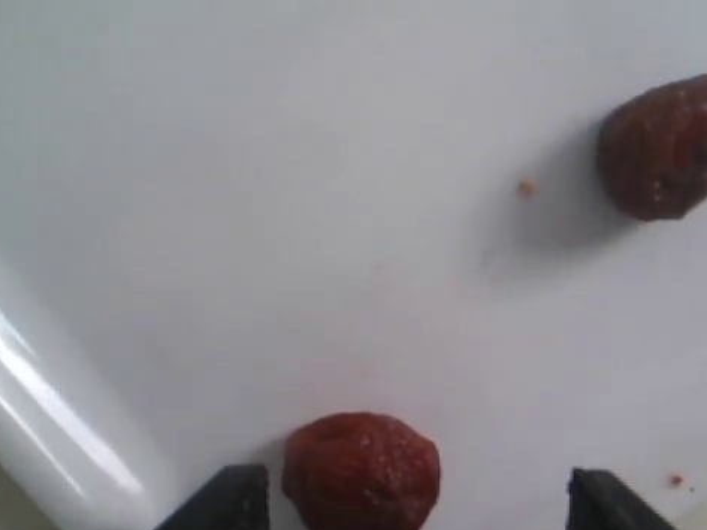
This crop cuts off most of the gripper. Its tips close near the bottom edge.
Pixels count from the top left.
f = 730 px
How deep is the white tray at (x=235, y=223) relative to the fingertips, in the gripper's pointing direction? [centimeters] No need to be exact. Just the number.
3
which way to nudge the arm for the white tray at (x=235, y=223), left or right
left
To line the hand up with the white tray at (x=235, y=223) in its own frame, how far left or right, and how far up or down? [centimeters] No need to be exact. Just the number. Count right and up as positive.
[-3, 4]
